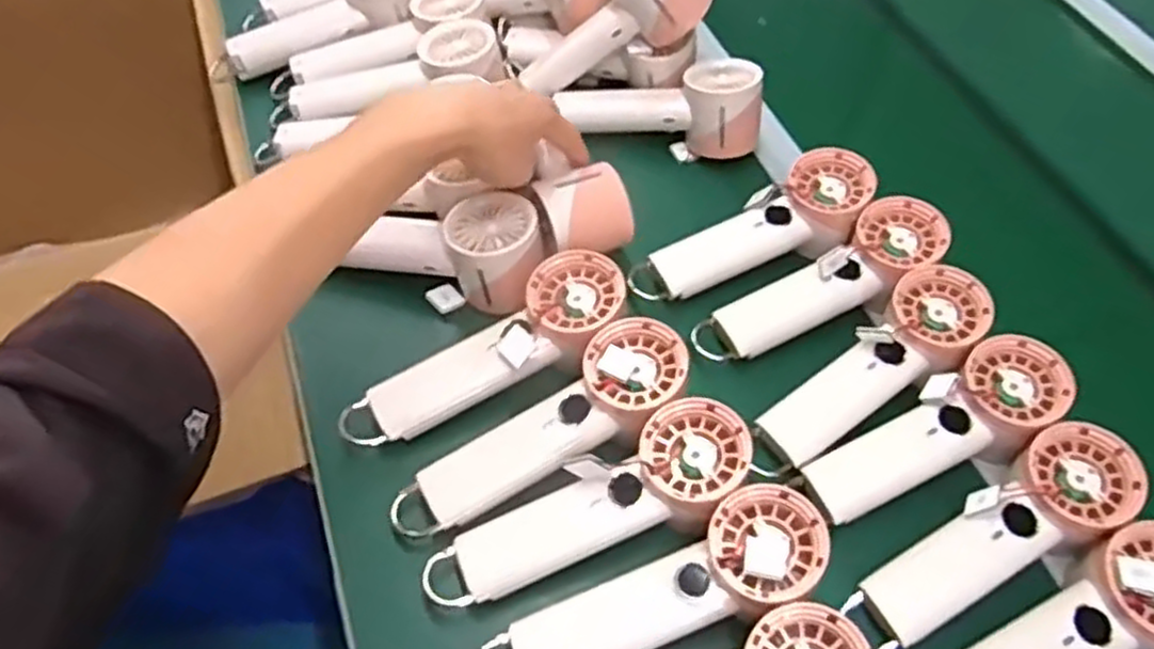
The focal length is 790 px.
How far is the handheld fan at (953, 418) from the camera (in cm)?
49.6
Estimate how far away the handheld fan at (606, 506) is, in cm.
45.1
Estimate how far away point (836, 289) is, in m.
0.541
